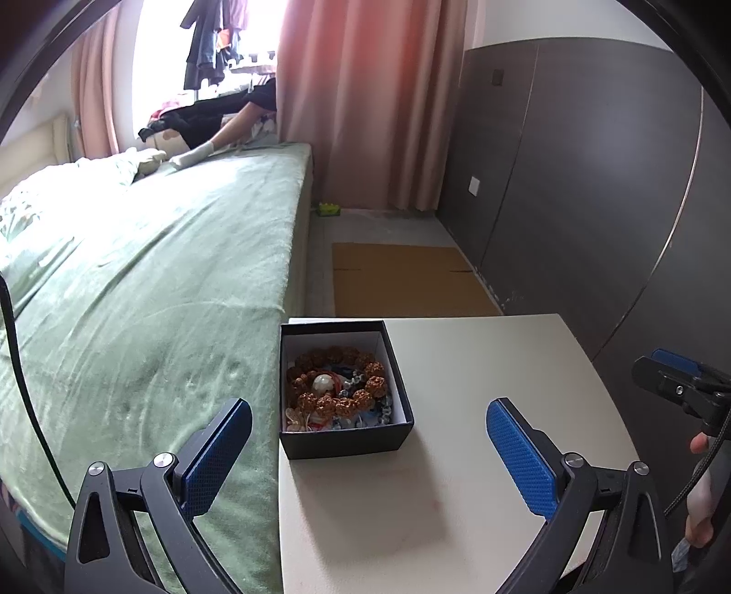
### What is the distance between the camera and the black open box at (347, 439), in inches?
Looks like 8.0 inches.

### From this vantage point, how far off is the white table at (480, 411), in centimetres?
Close to 27.8 centimetres.

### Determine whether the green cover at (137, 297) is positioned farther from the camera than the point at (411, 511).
yes

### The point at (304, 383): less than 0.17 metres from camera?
no

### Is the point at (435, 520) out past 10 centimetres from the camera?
yes

